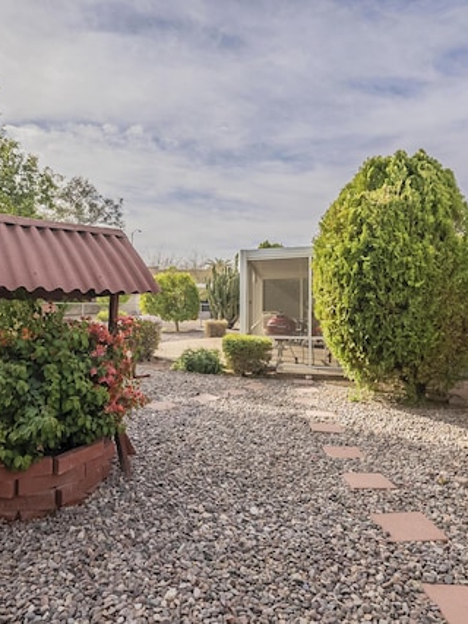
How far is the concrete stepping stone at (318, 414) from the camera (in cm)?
520.5
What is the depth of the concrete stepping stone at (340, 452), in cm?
393.4
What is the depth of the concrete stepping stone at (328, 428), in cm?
465.8
